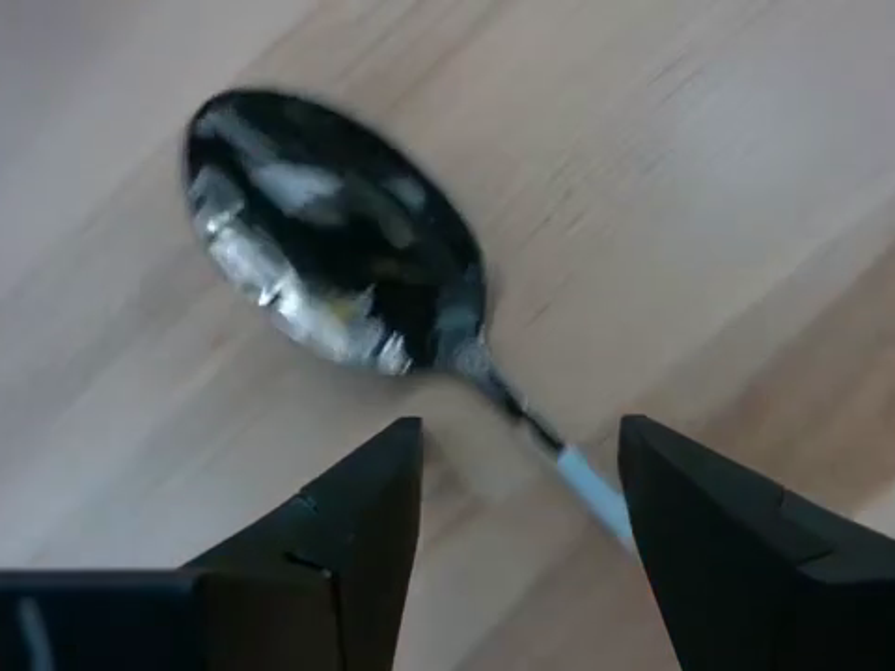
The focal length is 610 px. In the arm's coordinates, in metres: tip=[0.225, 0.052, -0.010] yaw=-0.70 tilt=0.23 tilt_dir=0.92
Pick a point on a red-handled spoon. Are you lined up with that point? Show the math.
Red-handled spoon: at (360, 261)
Going straight down, the gripper lands at: (526, 439)
Gap right in the image ≈ -0.028 m
Gap up in the image ≈ 0.033 m
Image right, in the arm's axes = (cos(yaw), sin(yaw)) = (cos(-0.70), sin(-0.70)) = (0.765, -0.644)
Image up, in the arm's axes = (-sin(yaw), cos(yaw)) = (0.644, 0.765)
Move = gap right * image right + gap up * image up = -0.028 * (0.765, -0.644) + 0.033 * (0.644, 0.765) = (0.000, 0.043) m
New position = tip + move = (0.225, 0.052) + (0.000, 0.043) = (0.225, 0.095) m
Distance to move = sqrt(0.000^2 + 0.043^2) = 0.043 m
Lined up (within 0.02 m)? 0.043 >= 0.02, so no
